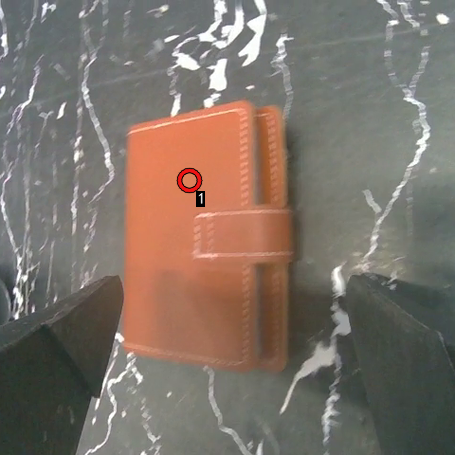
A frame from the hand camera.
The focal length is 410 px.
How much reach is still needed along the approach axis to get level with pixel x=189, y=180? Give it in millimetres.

44 millimeters.

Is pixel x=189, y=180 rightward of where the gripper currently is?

No.

